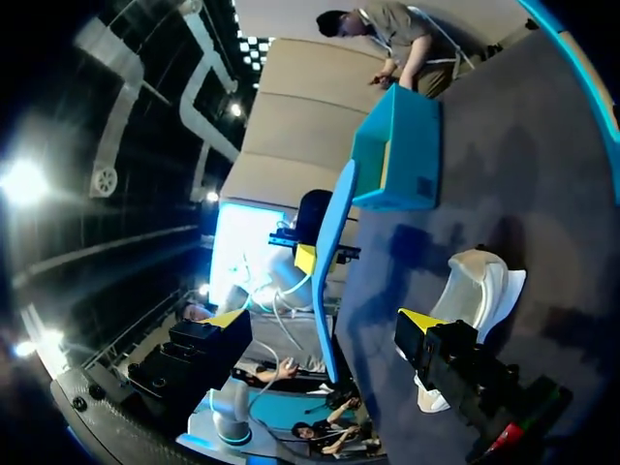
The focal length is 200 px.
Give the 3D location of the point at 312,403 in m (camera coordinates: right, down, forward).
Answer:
(-0.157, 2.261, 2.117)

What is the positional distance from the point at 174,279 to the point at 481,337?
6.442m

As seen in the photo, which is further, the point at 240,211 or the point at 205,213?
the point at 205,213

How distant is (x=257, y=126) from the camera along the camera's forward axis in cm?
208.2

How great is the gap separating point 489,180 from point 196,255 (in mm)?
6628

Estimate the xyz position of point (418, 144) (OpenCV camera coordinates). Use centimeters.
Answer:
(21.9, -21.5, 39.8)

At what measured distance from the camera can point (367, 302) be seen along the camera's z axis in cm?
71.9

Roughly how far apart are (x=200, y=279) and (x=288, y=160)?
209.75 inches

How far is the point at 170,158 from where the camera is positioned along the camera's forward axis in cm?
355.7

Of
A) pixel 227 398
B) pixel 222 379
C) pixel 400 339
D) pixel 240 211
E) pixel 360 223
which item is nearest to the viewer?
pixel 222 379

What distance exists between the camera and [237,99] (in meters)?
4.540

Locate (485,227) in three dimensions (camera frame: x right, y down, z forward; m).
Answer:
(0.275, -0.019, 0.267)

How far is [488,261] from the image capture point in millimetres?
183

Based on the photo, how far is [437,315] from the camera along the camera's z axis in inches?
9.64

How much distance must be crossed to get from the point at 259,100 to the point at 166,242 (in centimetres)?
434.2

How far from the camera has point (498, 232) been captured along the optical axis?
9.34 inches

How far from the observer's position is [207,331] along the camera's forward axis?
0.234 feet

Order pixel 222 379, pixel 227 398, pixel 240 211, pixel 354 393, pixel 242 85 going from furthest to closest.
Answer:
pixel 242 85
pixel 354 393
pixel 240 211
pixel 227 398
pixel 222 379

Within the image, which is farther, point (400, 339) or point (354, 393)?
point (354, 393)

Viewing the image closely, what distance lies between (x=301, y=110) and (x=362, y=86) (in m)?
0.814

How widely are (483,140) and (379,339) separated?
595 mm

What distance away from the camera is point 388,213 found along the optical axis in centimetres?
67.2

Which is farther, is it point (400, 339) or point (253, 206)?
point (253, 206)
